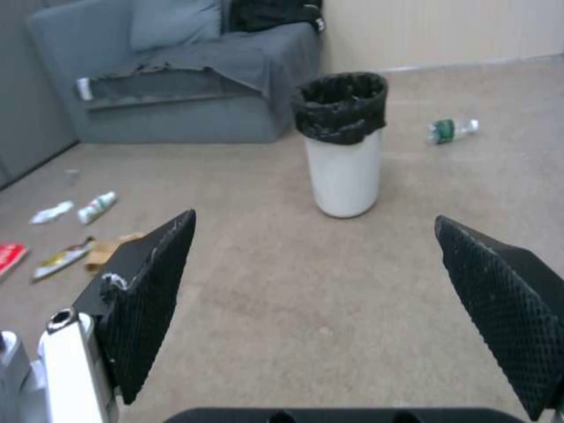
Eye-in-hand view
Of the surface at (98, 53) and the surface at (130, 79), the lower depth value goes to the surface at (130, 79).
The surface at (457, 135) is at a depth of 3.4 ft.
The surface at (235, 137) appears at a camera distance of 4.5 ft.
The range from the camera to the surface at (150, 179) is 4.2 ft.
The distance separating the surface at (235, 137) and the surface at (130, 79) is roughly 1.9 ft.
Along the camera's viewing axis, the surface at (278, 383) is 1.8 ft out.
